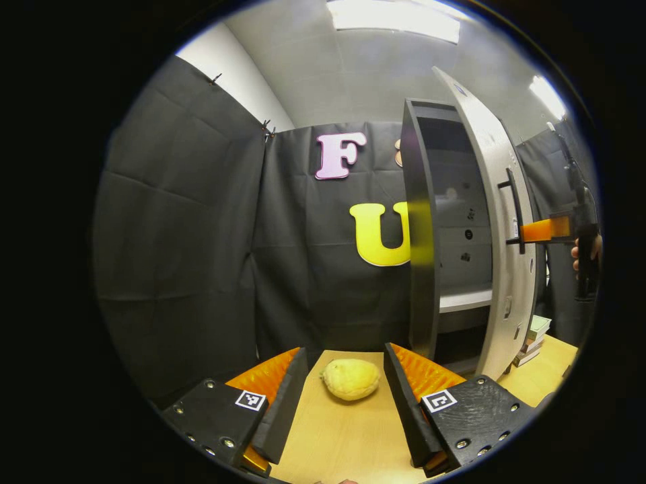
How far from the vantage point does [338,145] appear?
1.064 meters

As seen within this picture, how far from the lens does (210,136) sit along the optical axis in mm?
878

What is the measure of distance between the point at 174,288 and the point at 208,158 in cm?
69.4

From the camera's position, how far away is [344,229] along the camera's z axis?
0.956 metres

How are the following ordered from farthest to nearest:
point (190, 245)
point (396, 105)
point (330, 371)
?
point (396, 105)
point (190, 245)
point (330, 371)

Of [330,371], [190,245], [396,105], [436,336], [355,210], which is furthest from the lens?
[396,105]

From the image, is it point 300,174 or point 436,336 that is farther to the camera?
point 300,174

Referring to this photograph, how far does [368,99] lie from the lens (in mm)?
2045

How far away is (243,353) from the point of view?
87.5 centimetres

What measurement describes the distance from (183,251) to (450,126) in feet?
3.605

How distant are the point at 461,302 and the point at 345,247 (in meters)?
0.590

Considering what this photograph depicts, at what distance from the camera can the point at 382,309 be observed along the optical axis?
34.02 inches

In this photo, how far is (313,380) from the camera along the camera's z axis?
0.607 metres

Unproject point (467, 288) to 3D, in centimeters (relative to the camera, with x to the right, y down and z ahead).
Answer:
(46.7, 17.5, 56.8)

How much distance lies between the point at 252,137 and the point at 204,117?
425mm

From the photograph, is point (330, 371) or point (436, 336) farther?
point (330, 371)

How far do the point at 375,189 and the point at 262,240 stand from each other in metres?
0.622

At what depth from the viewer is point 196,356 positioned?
65.3cm

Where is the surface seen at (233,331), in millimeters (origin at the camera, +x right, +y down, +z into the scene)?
(-434, 472, 872)

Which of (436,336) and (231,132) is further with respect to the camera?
(231,132)

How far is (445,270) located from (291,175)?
0.916m

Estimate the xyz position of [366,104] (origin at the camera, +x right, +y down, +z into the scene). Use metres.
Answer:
(0.491, -1.986, 2.141)

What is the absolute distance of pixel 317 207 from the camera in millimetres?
1013
